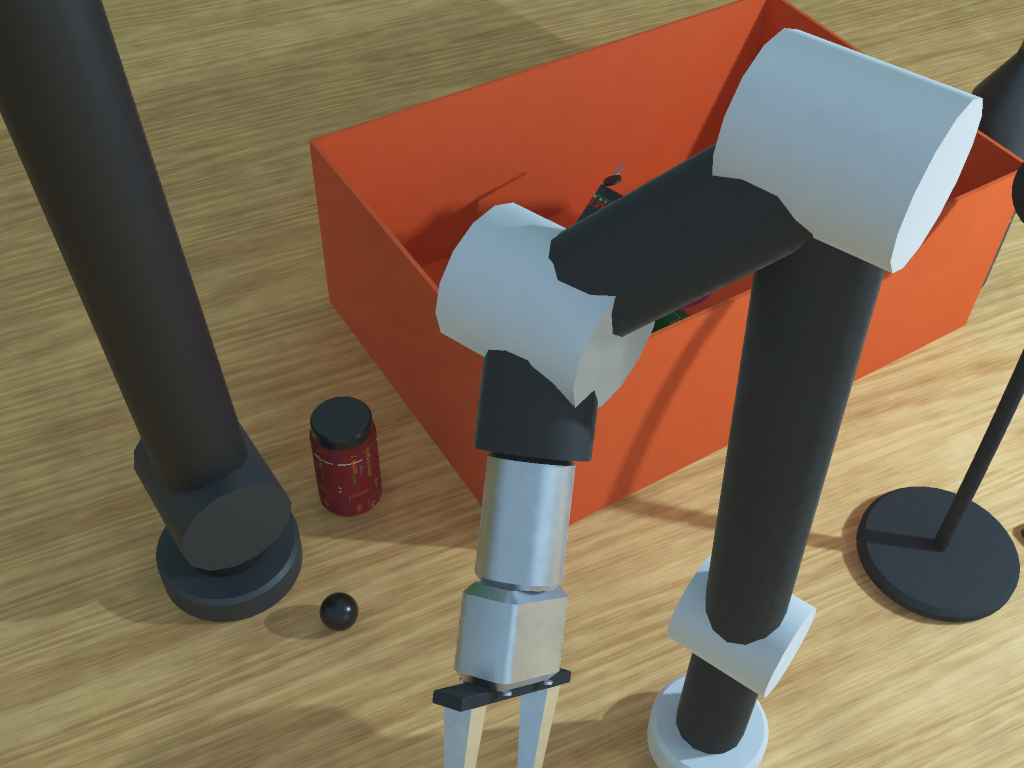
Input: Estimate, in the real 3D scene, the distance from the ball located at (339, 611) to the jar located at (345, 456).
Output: ~13.7 centimetres
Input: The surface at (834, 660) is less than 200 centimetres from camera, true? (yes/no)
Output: Yes
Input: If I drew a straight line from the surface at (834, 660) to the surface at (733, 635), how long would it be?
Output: ~28.0 centimetres
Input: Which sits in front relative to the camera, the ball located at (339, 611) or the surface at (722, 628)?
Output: The surface at (722, 628)
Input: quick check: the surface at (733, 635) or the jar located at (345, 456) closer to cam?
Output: The surface at (733, 635)
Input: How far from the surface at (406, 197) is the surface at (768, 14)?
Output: ~50.0 centimetres
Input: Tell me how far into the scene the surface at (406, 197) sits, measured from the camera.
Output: ~127.8 centimetres
